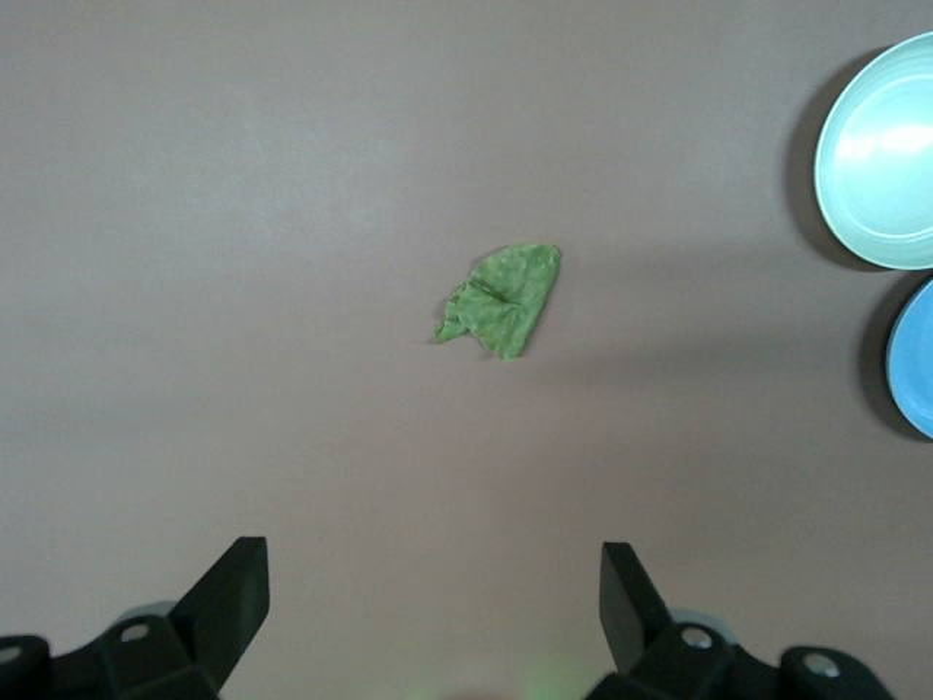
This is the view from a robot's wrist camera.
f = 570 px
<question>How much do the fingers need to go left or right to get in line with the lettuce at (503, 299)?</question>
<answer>Right: 4.1 cm.</answer>
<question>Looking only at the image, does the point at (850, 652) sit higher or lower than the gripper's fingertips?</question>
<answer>Lower.</answer>
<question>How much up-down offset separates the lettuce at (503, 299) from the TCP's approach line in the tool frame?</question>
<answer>Up: 8.3 cm.</answer>
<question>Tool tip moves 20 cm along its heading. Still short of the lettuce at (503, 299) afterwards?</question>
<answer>Yes.</answer>
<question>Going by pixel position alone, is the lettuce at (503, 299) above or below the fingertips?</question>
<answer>Above.</answer>
